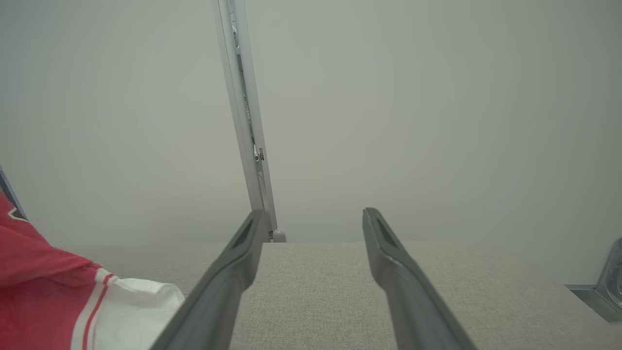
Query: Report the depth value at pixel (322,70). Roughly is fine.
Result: 561mm.
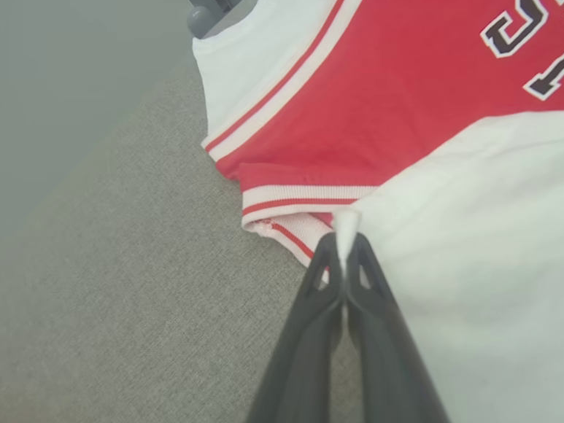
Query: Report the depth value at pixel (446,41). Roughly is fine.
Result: 165mm.
